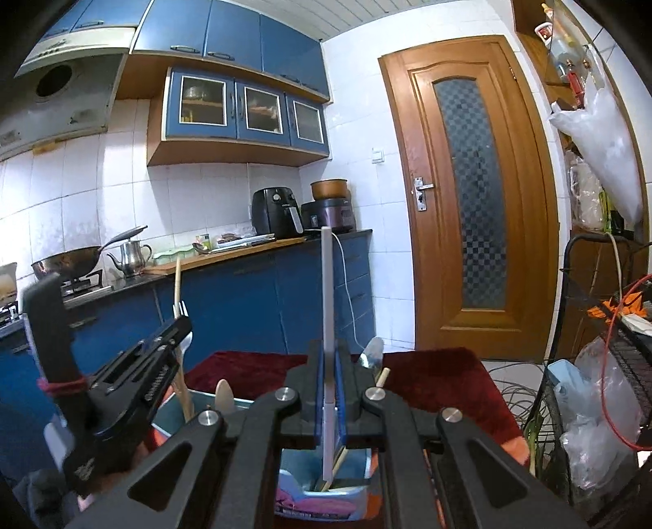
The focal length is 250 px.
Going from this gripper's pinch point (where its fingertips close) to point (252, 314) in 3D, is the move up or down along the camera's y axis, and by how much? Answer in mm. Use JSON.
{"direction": "down", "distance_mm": 83}

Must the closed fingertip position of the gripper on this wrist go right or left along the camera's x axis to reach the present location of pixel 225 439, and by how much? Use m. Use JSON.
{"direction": "left", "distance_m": 0.033}

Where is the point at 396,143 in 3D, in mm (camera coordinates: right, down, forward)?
(406, -805, 1251)

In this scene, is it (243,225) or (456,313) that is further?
(243,225)

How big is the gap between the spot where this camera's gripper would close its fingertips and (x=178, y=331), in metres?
0.136

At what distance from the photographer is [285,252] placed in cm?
101.4

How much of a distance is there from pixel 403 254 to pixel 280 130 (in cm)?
101.0

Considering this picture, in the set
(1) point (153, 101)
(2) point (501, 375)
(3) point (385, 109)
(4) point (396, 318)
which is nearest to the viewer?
(1) point (153, 101)

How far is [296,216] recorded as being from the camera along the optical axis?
120.2cm

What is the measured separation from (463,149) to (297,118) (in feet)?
3.159

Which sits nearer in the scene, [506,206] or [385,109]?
[506,206]

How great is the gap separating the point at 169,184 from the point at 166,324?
1191 millimetres

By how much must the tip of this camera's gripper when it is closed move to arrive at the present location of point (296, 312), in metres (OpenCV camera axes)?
(-0.132, 0.097, 0.953)

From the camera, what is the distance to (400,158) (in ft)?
4.084

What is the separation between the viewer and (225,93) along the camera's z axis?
88.3cm

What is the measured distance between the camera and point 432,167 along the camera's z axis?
110.7 centimetres

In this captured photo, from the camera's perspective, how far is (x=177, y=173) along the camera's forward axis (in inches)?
40.97

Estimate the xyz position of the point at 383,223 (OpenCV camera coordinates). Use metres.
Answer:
(0.341, -0.358, 1.456)

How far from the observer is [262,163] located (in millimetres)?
1453

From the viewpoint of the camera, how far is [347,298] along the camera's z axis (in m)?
1.387

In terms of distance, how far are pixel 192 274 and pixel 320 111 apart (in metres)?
1.411

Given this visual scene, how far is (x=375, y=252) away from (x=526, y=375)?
118.9 centimetres

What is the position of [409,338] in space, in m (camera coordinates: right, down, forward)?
(0.542, 0.369, 1.541)

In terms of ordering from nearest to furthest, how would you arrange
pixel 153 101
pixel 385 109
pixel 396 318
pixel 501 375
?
pixel 153 101
pixel 501 375
pixel 385 109
pixel 396 318

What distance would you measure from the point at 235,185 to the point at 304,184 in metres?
0.573

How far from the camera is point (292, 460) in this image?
0.574 ft

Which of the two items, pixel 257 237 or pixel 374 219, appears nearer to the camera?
pixel 257 237
